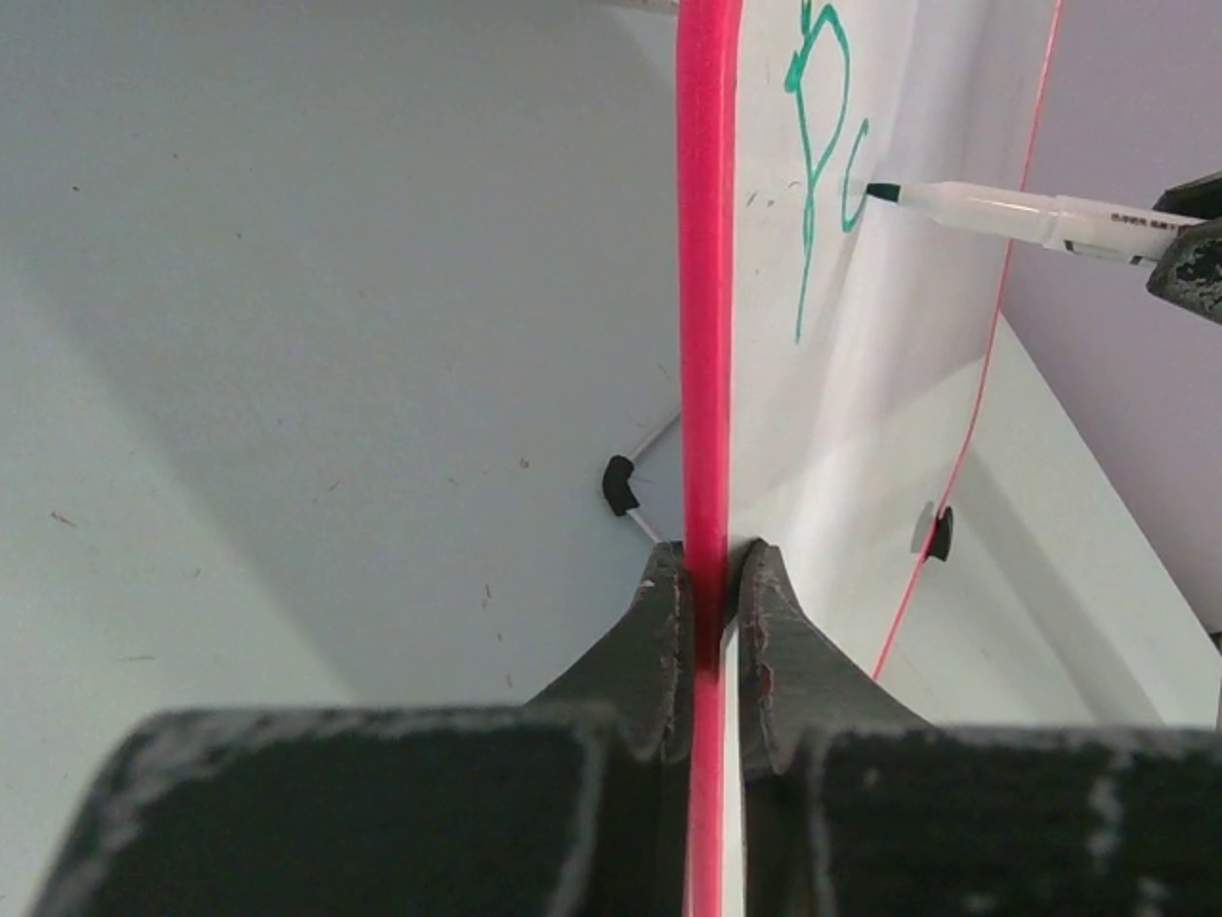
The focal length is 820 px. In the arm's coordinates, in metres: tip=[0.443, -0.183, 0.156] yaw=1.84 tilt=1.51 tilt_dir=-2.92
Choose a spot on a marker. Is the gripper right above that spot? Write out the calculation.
Marker: at (1083, 228)
Where the gripper would land: (400, 754)
Gap right in the image ≈ 0.033 m
Gap up in the image ≈ 0.055 m
Image right, in the arm's axes = (cos(yaw), sin(yaw)) = (cos(1.84), sin(1.84)) = (-0.266, 0.964)
Image up, in the arm's axes = (-sin(yaw), cos(yaw)) = (-0.964, -0.266)
Move = gap right × image right + gap up × image up = 0.033 × (-0.266, 0.964) + 0.055 × (-0.964, -0.266) = (-0.062, 0.017) m
New position = tip + move = (0.443, -0.183) + (-0.062, 0.017) = (0.381, -0.166) m
Length of the move = √((-0.062)² + 0.017²) = 0.064 m
Lined up (within 0.02 m)? 0.064 ≥ 0.02, so no
